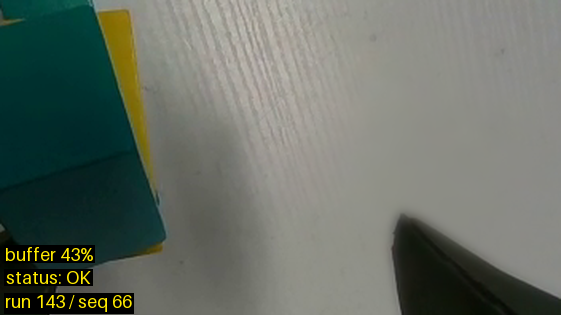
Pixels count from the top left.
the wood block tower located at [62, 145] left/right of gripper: left
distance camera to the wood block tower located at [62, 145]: 10.0 cm
